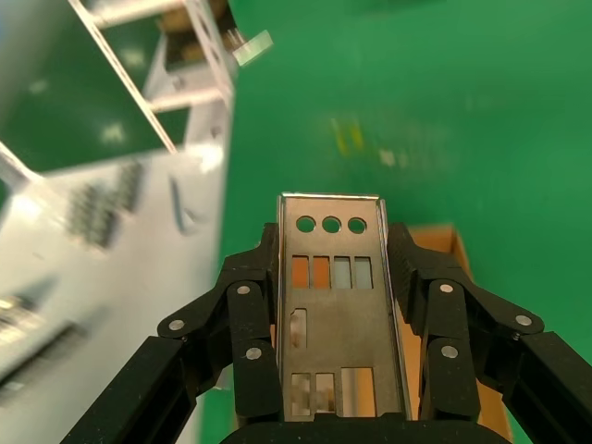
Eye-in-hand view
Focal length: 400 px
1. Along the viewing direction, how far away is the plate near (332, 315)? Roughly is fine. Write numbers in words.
Fifteen centimetres.
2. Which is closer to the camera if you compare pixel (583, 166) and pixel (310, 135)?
Pixel (583, 166).
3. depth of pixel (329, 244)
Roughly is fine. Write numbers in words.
Sixteen centimetres.
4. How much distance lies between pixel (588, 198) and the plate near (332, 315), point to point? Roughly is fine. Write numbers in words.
Thirty-seven centimetres.
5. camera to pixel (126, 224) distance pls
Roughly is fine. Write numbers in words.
Sixty-five centimetres.
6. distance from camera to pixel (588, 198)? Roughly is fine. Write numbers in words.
Thirty-nine centimetres.
